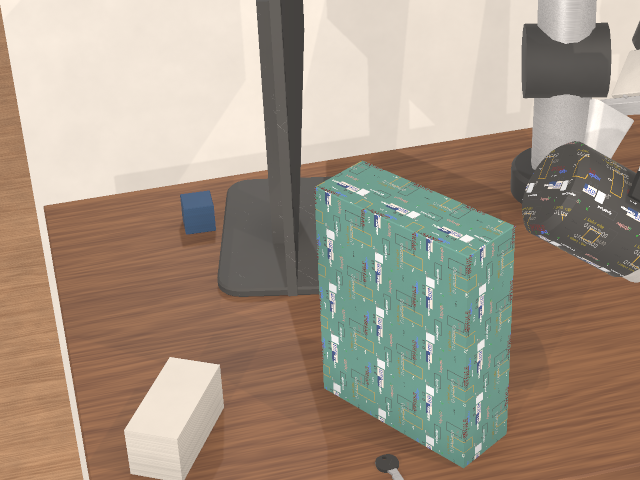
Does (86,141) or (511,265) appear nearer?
(511,265)

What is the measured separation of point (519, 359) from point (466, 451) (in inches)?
6.21

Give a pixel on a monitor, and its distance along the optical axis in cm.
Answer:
(249, 199), 153.1 cm

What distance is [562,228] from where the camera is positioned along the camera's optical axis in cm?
108.2

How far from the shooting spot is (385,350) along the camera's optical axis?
3.851 feet

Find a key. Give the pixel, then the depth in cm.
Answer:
(388, 465), 116.9 cm

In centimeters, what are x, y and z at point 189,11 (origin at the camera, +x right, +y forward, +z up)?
(-16.2, 172.8, 28.3)

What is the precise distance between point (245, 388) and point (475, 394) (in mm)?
235

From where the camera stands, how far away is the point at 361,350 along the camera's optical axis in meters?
1.198

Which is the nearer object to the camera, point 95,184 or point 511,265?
point 511,265

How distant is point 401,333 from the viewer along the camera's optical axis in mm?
1149

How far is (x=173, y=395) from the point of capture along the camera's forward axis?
1.188 meters

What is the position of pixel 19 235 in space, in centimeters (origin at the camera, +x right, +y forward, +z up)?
(-59.6, 277.1, 0.9)

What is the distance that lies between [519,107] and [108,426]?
0.900 m

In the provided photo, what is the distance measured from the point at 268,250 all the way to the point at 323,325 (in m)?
0.236

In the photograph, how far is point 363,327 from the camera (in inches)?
46.54

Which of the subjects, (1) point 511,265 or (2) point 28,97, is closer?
(1) point 511,265

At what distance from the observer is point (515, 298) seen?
137.0 centimetres

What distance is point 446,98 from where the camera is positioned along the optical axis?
188.5 cm
